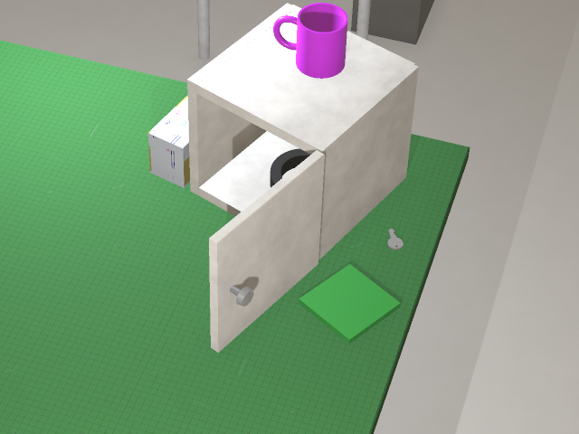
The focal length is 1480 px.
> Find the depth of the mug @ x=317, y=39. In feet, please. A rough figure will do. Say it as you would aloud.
Seven feet
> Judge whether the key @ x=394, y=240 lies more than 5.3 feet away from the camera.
Yes
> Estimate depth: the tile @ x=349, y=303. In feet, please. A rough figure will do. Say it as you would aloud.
Seven feet
